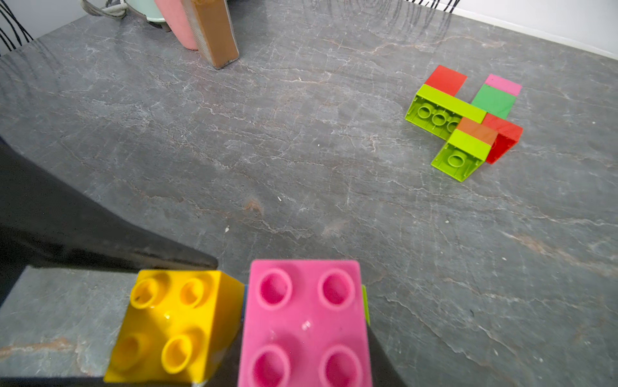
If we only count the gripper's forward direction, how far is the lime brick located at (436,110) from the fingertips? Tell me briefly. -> About 17.5 centimeters, forward only.
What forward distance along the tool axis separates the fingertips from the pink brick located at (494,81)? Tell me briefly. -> Roughly 18.9 centimeters.
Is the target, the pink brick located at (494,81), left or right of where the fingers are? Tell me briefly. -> My answer: right.
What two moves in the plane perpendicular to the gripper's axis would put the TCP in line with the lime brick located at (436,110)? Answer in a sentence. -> It's 13.7 centimeters right and 5.9 centimeters up.
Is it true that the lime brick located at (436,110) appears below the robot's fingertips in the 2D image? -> No.
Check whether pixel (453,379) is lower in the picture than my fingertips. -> Yes.
